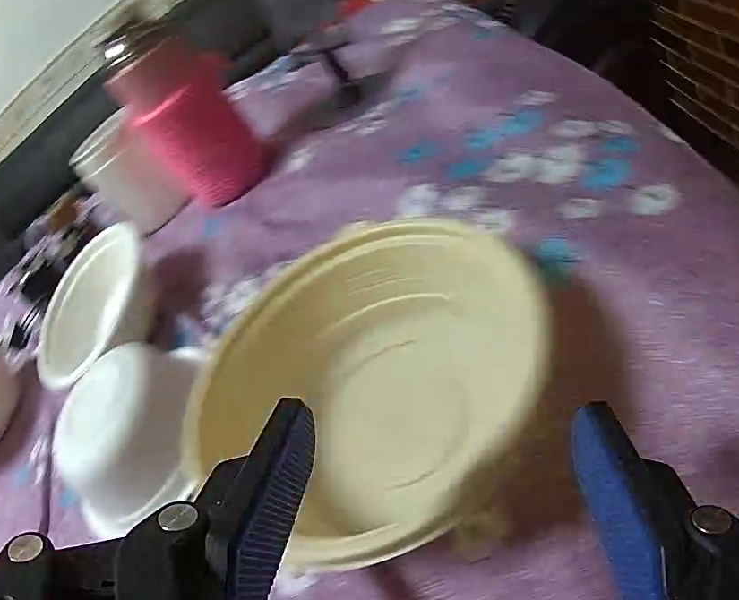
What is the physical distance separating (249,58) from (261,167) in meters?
1.09

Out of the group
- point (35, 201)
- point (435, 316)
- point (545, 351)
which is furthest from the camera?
point (35, 201)

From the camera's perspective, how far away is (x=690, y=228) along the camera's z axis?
19.3 cm

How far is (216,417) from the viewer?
0.22 metres

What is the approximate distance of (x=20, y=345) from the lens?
1.748 ft

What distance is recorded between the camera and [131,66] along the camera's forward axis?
14.19 inches

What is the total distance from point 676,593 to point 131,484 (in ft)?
0.86

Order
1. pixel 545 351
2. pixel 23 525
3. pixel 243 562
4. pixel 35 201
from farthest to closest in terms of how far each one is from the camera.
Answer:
pixel 35 201 > pixel 23 525 > pixel 545 351 > pixel 243 562

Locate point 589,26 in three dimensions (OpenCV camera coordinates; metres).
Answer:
(0.434, -0.553, 0.949)

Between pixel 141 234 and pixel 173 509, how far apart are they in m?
0.47

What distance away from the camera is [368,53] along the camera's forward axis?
50.7 centimetres

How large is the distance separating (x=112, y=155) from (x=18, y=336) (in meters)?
0.25

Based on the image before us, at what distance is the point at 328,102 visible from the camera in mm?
474

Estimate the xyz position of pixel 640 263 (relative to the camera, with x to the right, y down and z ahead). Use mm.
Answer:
(105, -13, 197)

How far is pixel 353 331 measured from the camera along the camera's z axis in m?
0.26

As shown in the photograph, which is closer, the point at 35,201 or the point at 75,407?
the point at 75,407

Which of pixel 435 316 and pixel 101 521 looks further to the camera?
pixel 101 521

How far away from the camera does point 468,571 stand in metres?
0.17

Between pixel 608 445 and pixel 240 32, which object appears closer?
pixel 608 445

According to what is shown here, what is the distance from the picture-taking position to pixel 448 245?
0.22 m

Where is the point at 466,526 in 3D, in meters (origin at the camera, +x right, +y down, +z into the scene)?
(0.032, 0.081, 0.183)

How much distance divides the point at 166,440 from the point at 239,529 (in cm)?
20.7

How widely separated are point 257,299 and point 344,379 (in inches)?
2.11
